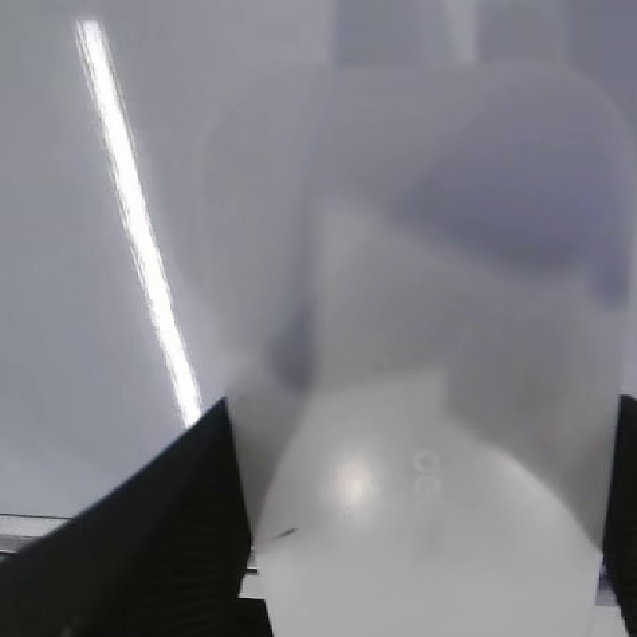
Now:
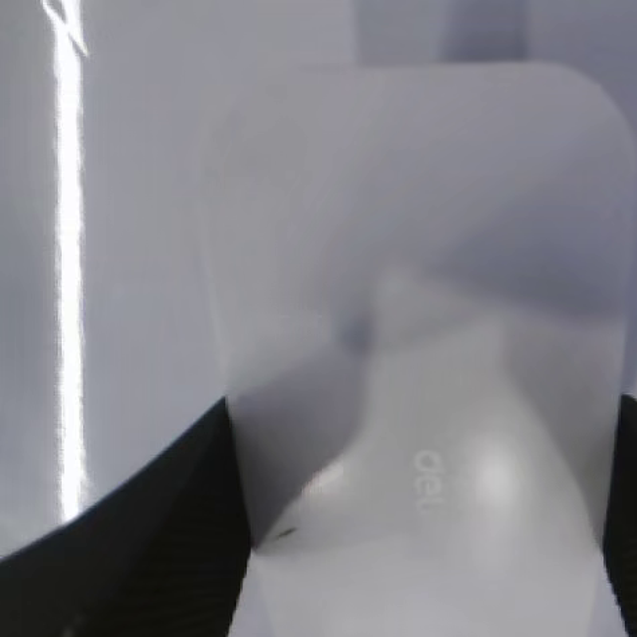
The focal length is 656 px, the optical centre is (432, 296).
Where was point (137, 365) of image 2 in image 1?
[8, 262]
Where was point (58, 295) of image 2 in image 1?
out of view
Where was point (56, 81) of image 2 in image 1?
out of view
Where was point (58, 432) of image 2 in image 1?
out of view
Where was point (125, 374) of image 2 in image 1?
[2, 274]
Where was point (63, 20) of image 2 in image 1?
out of view
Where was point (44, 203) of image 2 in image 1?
out of view
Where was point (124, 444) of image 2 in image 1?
[29, 347]
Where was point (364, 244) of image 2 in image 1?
out of view
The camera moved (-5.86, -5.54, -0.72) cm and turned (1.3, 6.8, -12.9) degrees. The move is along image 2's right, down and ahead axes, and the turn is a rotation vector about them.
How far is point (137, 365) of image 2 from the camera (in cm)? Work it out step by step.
In image 1: (8, 262)
Lens distortion: small
With the camera's turn undone = (8, 262) rotated by (-1.3, -6.8, 12.9) degrees = (-91, 163)
Shift in x = -91 - 137 = -228 px
Pixels from centre = -91 - 432 = -523 px
Depth = (focal length * move right - pixels from centre * move ahead) / shift = (656 * (-5.86) - (-523) * (-0.72)) / (-228) = (-3844.16 - 376.56) / (-228) = -4220.72 / (-228) = 18.5 cm
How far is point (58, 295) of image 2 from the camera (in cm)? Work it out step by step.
In image 1: out of view, so can't triangulate
Estimated depth ≈ 18.0 cm
